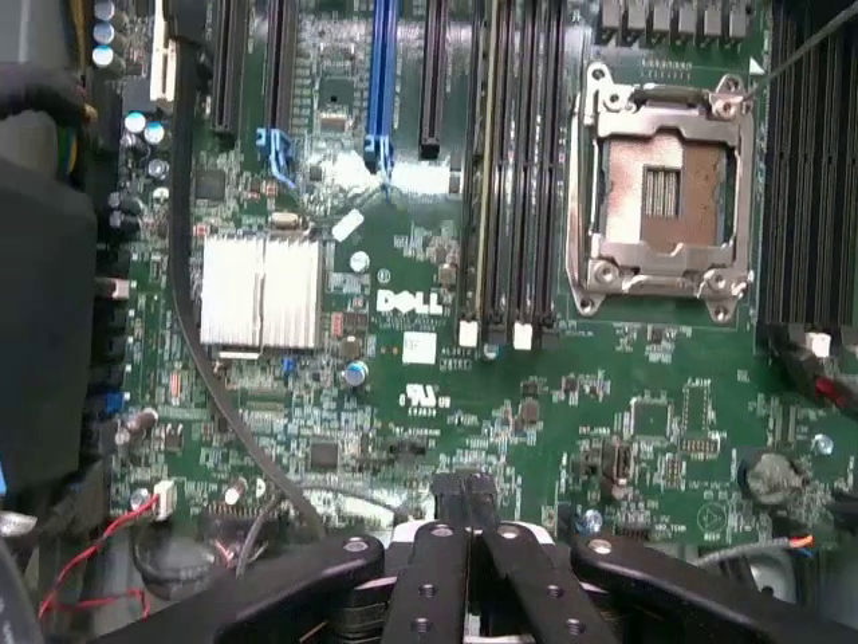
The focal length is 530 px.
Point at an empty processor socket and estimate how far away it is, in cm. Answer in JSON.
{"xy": [658, 195], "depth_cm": 21.3}
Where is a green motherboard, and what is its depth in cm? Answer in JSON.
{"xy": [441, 404], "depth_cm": 21.3}
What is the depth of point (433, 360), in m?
0.212
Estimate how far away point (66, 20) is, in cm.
20.1
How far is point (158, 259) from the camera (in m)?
0.210
